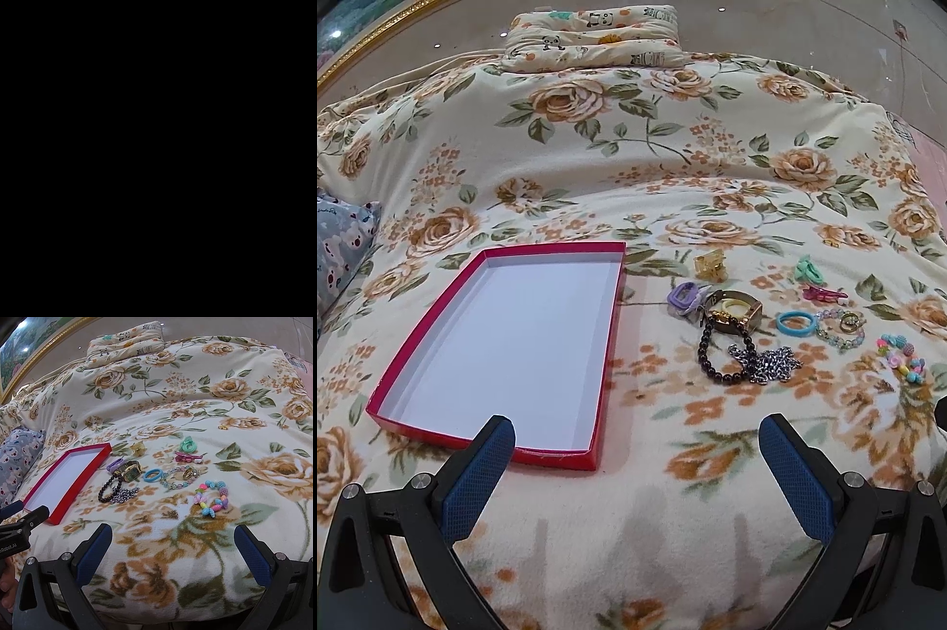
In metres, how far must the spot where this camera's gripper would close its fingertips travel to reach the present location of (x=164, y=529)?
0.05

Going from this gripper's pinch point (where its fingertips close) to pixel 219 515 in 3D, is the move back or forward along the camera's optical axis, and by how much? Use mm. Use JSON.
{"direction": "forward", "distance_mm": 37}

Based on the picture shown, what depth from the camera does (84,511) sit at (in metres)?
0.24

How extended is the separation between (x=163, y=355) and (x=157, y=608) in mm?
803

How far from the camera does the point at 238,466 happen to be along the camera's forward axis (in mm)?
227

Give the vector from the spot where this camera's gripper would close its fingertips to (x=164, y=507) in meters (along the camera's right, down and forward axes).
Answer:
(-0.004, 0.001, 0.070)

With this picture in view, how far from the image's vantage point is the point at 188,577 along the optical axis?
4.73 inches

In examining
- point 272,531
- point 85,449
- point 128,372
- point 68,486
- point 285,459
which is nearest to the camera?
point 272,531

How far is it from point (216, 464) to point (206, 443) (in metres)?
0.08

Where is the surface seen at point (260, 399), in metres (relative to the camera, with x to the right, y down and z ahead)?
(0.414, -0.318, 0.441)

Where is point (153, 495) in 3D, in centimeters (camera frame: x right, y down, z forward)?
(-0.4, 3.4, 22.6)

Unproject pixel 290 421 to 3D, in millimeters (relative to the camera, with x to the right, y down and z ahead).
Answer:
(458, -195, 334)

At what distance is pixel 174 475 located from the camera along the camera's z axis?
0.26 metres

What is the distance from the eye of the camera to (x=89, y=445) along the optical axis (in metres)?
0.45

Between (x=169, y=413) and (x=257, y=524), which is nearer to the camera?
(x=257, y=524)

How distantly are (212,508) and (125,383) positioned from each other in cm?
66.1

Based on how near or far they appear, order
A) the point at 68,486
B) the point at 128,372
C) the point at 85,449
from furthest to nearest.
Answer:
the point at 128,372 > the point at 85,449 > the point at 68,486

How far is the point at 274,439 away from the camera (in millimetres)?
264

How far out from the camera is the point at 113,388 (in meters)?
0.60

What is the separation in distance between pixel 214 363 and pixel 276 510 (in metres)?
0.67

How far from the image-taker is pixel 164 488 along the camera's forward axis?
0.780 ft

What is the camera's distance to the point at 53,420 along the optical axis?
2.162ft

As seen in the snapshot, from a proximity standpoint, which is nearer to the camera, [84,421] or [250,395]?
[250,395]

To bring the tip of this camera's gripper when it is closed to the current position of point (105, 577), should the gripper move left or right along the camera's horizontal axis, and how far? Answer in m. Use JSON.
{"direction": "left", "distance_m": 0.079}

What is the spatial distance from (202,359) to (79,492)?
700 mm

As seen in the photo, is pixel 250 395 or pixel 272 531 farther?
pixel 250 395

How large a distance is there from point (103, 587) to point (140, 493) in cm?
15.4
